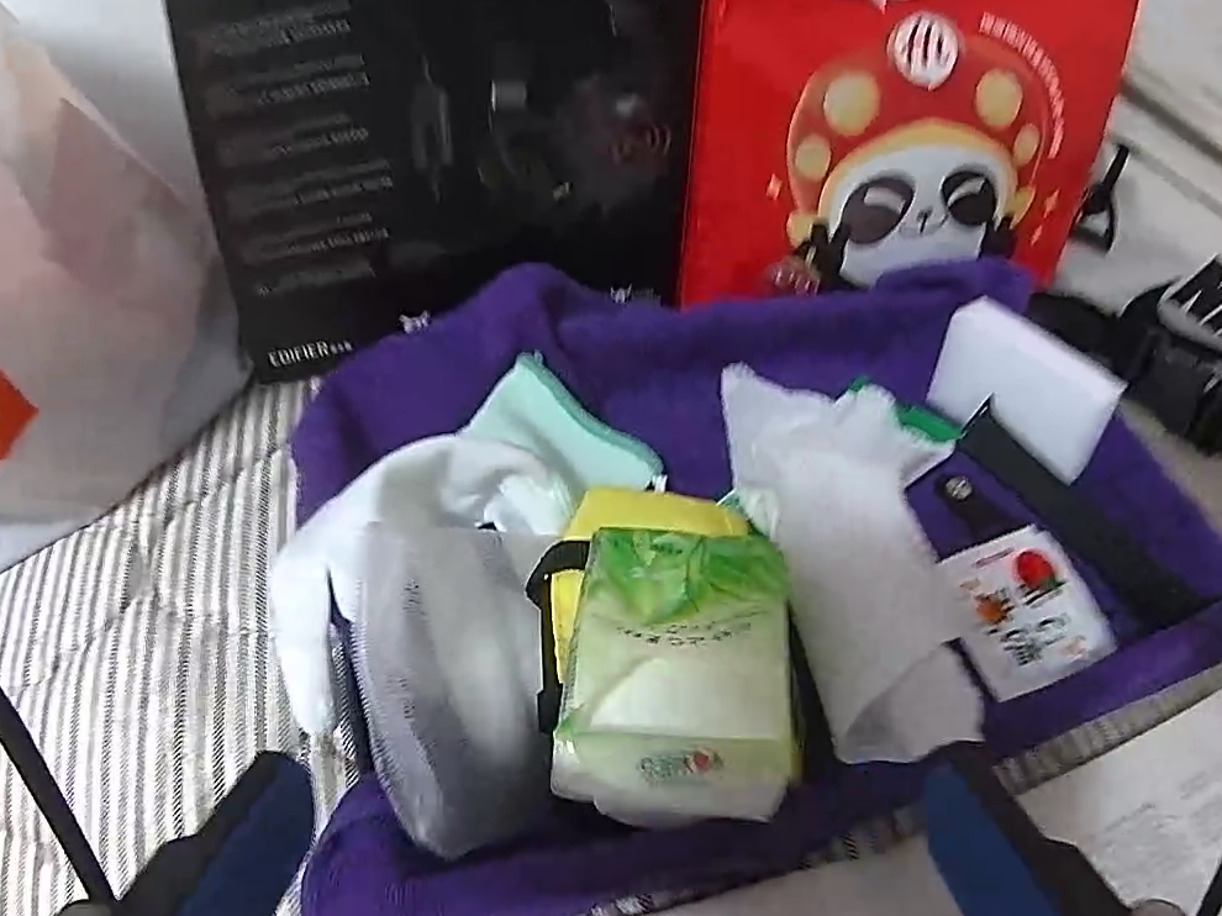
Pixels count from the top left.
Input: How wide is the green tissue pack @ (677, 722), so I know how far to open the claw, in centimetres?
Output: 5.3 centimetres
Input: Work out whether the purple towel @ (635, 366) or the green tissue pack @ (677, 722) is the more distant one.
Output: the purple towel
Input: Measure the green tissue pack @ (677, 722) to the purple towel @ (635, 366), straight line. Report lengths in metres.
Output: 0.189 metres
